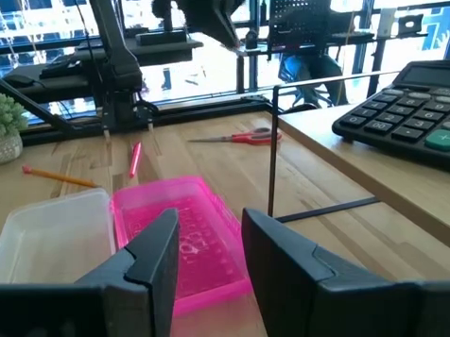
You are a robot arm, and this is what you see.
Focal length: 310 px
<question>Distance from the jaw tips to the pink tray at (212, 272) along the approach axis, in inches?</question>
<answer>~7.0 in.</answer>
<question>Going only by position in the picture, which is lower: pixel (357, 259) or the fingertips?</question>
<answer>Pixel (357, 259).</answer>
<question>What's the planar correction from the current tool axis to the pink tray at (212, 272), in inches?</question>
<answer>0.8 in right; 6.6 in down.</answer>
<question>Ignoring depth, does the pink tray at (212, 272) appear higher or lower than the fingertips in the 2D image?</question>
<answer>Lower.</answer>
